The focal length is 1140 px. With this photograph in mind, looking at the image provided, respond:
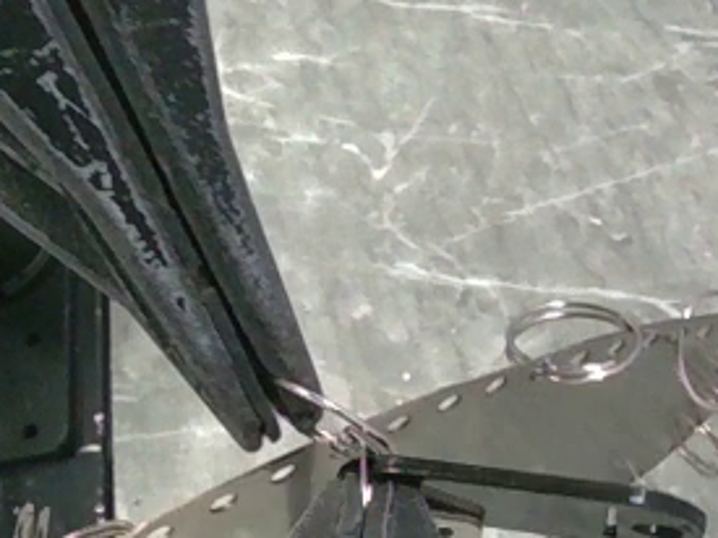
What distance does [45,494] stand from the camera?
43.6 centimetres

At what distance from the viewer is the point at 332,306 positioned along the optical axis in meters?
0.456

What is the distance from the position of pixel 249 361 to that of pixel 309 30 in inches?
15.67

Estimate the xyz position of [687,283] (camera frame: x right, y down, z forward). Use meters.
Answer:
(0.128, 0.006, 0.434)

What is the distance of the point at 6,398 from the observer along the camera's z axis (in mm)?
451

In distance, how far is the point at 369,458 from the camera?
152 millimetres

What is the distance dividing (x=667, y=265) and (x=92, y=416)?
0.762 ft

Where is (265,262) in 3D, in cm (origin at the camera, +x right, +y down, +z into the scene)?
(-1.2, -0.1, 14.4)

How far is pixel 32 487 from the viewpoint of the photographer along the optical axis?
1.440 ft

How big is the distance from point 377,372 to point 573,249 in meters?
0.092

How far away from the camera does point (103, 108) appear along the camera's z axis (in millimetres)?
130

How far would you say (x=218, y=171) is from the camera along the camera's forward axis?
0.138 m

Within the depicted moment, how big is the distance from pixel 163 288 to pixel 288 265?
1.083ft

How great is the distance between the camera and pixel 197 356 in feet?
0.470

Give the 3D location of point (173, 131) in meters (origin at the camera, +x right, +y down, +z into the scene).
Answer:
(-0.021, -0.016, 0.134)

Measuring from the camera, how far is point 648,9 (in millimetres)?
500

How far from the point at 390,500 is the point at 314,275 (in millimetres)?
336
